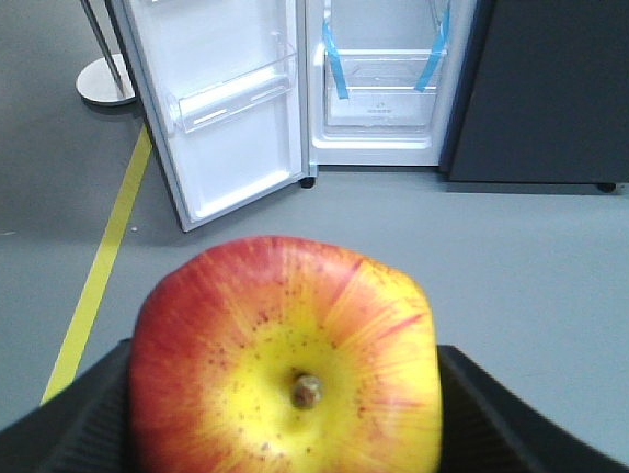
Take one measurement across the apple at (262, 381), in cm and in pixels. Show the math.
True size ≈ 5.6 cm
Edge pixels: (129, 381), (438, 381)
Size in pixels = 438 − 129 = 309 px
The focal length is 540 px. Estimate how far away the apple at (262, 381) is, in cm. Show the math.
Depth = focal length × true size / size in pixels = 540 × 5.6 / 309 = 9.8 cm
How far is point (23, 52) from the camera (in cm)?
205.7
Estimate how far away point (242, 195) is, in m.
1.404
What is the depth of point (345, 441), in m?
0.096
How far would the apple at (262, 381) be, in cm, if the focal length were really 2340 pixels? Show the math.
Depth = focal length × true size / size in pixels = 2340 × 5.6 / 309 = 42.4 cm
